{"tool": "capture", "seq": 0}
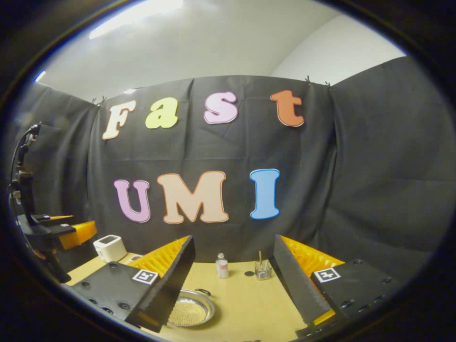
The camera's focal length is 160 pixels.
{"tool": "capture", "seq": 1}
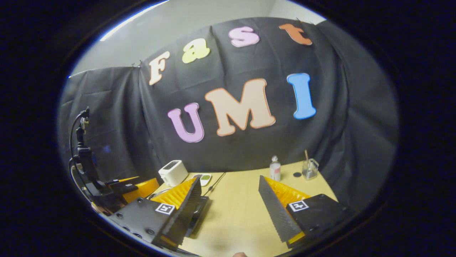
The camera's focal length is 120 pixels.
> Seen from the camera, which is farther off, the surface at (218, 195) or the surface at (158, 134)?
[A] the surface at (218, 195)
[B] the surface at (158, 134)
[B] the surface at (158, 134)
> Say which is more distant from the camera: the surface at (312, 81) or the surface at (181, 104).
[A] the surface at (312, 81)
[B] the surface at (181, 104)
[B] the surface at (181, 104)
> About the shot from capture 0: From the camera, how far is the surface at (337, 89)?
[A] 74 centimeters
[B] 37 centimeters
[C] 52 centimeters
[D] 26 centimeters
[A] 74 centimeters
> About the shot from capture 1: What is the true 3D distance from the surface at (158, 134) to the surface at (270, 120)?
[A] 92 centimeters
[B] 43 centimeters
[A] 92 centimeters
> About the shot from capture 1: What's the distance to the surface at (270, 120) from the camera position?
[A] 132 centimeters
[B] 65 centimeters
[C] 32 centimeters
[B] 65 centimeters
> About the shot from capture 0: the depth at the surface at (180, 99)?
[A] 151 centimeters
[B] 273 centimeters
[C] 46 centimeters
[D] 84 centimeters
[D] 84 centimeters
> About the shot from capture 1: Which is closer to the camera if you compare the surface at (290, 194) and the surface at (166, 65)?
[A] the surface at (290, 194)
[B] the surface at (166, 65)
[A] the surface at (290, 194)
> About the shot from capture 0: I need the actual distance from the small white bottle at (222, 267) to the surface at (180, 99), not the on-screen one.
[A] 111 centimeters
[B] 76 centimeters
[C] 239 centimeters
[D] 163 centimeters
[A] 111 centimeters
